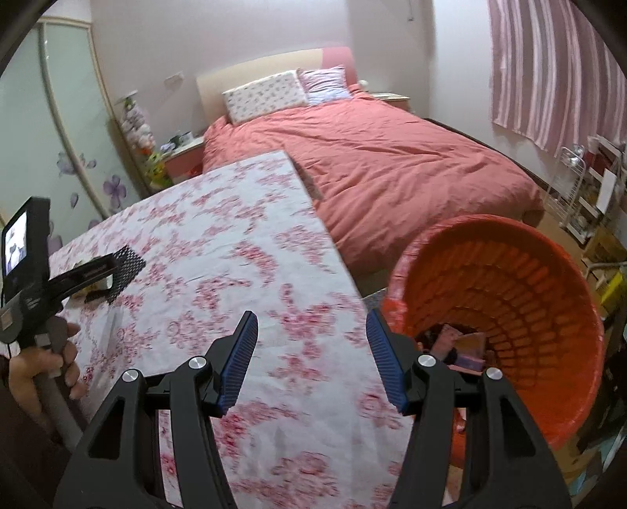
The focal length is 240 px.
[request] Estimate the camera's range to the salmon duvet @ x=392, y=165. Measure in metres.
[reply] Along the camera's viewing axis, the salmon duvet @ x=392, y=165 is 0.86 m out.
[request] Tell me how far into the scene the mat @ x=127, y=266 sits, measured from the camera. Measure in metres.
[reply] From the look of it, the mat @ x=127, y=266 is 0.26 m from the camera.
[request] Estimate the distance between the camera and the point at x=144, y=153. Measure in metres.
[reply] The photo places the point at x=144, y=153 at a depth of 1.68 m.
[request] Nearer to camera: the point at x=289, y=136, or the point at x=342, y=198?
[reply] Between the point at x=289, y=136 and the point at x=342, y=198, the lens is nearest to the point at x=342, y=198.
